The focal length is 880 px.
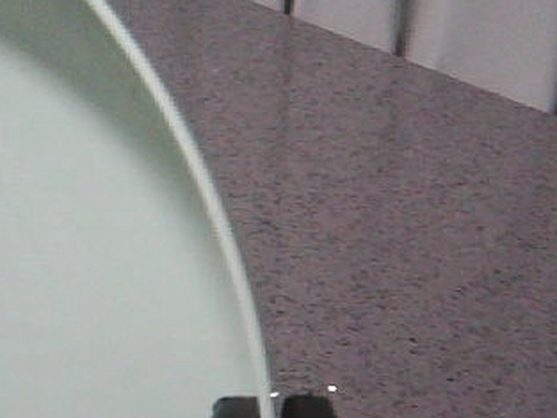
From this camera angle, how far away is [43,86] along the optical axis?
0.127 m

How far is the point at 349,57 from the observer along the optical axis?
675 millimetres

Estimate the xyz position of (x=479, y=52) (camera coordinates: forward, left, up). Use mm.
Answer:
(672, -152, 119)

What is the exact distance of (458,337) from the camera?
48.7 centimetres

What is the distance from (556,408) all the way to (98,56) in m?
0.392

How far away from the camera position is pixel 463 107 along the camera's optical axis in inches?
24.50

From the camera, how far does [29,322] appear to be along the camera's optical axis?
0.447 ft

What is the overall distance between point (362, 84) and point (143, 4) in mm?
257

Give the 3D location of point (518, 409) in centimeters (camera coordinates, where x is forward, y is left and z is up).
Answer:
(44.8, -12.3, -10.3)

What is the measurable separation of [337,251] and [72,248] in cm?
41.6

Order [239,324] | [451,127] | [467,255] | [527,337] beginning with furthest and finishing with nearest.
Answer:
1. [451,127]
2. [467,255]
3. [527,337]
4. [239,324]

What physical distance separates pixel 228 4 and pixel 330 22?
12.0cm

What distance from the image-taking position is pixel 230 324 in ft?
0.404

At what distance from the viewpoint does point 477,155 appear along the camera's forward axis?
0.574 m

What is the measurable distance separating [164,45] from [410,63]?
20.8cm

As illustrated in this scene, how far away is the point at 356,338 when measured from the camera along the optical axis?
483mm

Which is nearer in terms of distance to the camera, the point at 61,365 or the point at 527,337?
the point at 61,365

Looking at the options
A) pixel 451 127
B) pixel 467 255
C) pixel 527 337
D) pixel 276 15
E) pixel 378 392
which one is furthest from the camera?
pixel 276 15

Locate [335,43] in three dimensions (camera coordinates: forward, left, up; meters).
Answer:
(0.694, -0.044, 0.130)

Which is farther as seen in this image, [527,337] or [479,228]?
[479,228]

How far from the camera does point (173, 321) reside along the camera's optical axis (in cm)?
12.8

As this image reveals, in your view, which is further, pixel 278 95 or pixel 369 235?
pixel 278 95
